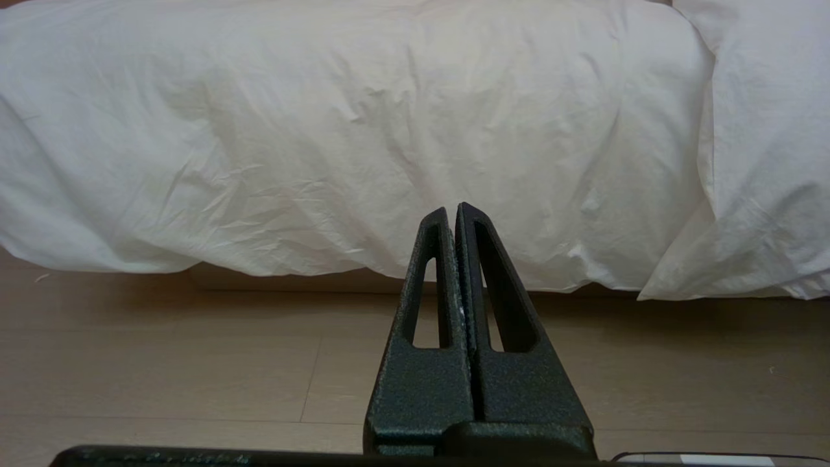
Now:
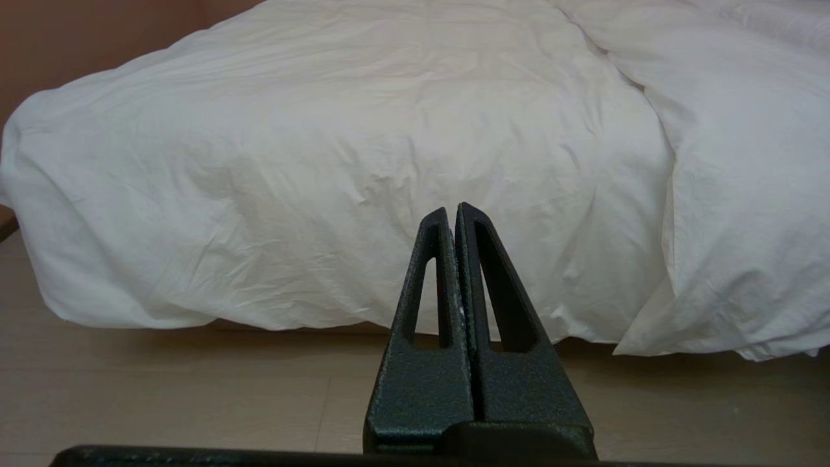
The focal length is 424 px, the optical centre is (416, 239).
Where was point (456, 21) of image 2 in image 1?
out of view
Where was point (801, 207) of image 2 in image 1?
out of view
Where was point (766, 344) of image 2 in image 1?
[820, 276]
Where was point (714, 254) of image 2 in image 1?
[762, 166]
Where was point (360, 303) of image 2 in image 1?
[353, 242]
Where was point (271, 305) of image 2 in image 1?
[254, 246]
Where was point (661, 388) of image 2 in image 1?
[687, 347]
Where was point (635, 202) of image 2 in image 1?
[665, 116]
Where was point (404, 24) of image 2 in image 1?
out of view
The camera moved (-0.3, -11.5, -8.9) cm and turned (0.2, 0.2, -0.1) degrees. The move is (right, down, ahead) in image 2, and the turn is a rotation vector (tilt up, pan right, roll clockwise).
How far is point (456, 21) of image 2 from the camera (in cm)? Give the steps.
Same point in image 1: out of view, so can't triangulate
Depth by eye: about 131.8 cm
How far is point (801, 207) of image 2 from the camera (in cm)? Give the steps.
Same point in image 1: out of view, so can't triangulate
Depth by eye: about 62.5 cm
